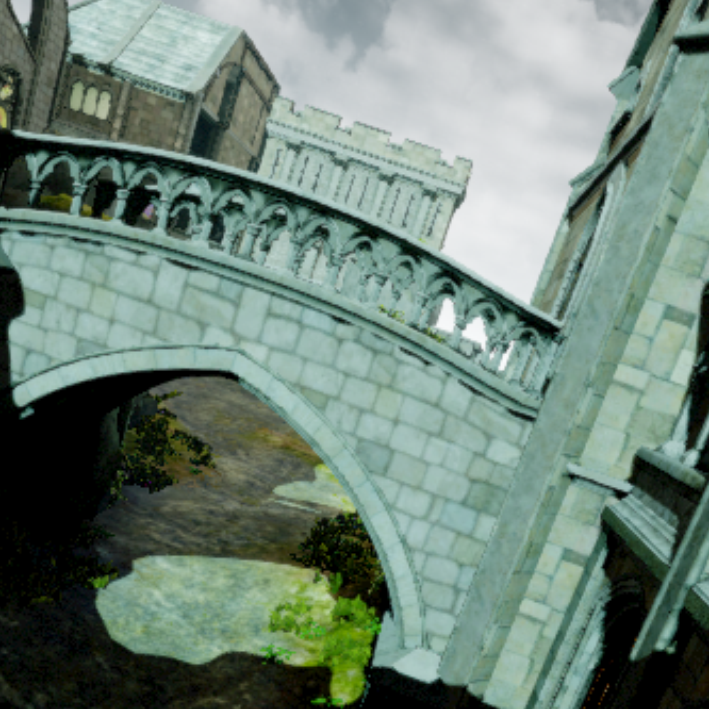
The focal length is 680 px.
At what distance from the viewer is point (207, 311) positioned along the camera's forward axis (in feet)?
34.4

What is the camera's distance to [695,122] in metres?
8.89

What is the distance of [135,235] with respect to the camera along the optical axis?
10.5 metres

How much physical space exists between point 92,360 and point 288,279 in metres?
3.33

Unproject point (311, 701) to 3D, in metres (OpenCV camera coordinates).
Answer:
(-0.73, 5.91, 10.77)

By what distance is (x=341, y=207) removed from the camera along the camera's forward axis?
10.3 metres

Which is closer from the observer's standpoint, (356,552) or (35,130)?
(356,552)

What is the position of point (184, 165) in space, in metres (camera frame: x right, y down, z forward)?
(-2.47, -2.65, 10.69)

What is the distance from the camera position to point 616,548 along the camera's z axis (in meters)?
8.99

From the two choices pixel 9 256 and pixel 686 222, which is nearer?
pixel 686 222

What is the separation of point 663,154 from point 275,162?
4297cm

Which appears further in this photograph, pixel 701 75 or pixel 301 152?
pixel 301 152

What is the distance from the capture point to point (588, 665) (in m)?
8.87

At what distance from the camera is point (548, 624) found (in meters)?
9.55

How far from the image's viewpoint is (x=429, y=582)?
1005 cm

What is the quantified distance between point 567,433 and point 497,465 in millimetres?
1275

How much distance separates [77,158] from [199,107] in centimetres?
3933

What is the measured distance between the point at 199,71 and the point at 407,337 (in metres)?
43.6

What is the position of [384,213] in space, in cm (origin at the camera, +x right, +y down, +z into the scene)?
(212, -906, 4857)

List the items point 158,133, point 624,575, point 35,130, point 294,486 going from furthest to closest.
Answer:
point 158,133 → point 35,130 → point 294,486 → point 624,575

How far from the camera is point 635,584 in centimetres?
797

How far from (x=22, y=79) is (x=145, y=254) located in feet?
110

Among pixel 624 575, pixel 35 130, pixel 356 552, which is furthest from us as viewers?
pixel 35 130
